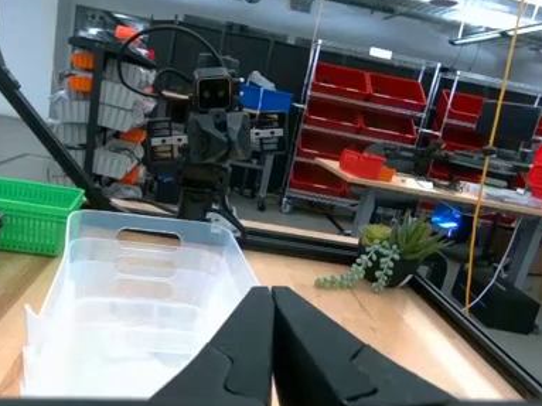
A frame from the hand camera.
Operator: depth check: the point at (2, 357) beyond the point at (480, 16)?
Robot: No
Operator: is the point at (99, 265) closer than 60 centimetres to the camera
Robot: Yes
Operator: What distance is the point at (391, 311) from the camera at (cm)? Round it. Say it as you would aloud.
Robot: Sixty-two centimetres
